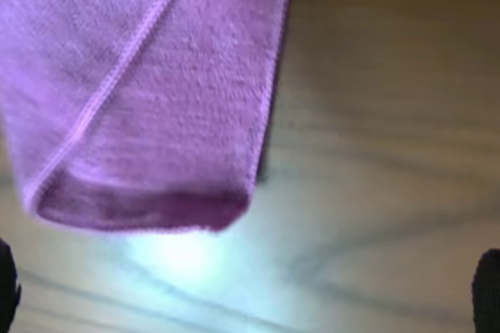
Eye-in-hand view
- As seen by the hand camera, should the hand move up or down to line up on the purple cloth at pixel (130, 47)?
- Up
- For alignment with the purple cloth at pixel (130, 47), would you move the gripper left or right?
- Left
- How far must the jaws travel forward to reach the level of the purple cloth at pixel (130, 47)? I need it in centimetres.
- 12.3 cm
